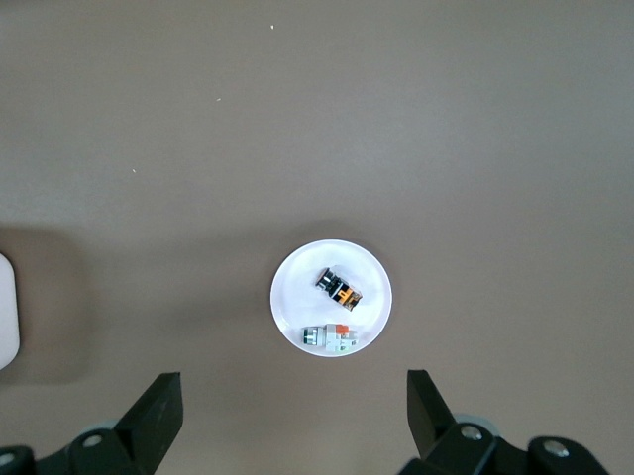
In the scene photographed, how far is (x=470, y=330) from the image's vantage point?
61.5 cm

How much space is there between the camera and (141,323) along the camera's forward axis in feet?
2.010

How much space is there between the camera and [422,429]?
0.413 feet

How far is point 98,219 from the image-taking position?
59.1cm

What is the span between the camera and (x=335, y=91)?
0.566m

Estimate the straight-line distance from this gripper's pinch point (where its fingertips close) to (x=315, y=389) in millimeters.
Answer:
501

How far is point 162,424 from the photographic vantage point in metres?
0.131

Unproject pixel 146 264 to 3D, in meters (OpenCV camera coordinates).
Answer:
(-0.272, 0.040, 0.600)

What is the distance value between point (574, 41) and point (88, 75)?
717 millimetres

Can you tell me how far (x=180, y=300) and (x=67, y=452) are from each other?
1.746ft

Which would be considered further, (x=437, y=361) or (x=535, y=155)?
(x=437, y=361)

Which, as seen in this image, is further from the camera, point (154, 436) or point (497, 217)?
point (497, 217)

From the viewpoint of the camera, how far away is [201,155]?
1.897 ft

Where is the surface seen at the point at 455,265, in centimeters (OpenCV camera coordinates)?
(21.3, 4.2, 60.1)

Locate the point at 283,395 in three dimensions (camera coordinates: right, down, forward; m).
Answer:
(-0.058, 0.258, 0.629)

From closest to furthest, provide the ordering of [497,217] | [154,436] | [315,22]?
1. [154,436]
2. [315,22]
3. [497,217]

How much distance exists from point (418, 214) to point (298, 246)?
192 mm

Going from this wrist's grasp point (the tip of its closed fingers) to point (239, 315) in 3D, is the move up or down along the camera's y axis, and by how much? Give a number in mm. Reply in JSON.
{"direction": "down", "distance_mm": 62}

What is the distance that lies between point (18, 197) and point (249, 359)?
0.438 m

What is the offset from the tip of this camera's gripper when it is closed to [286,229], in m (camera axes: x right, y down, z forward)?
(-0.039, -0.075, 0.430)

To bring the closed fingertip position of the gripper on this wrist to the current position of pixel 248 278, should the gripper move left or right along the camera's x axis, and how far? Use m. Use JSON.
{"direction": "left", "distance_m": 0.101}

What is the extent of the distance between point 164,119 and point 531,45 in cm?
55.3

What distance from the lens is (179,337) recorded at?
0.616 metres

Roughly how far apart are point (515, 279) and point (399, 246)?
193 millimetres

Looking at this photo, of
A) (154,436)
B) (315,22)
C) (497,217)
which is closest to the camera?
(154,436)

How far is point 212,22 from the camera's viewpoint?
1.813ft

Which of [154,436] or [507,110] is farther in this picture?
[507,110]
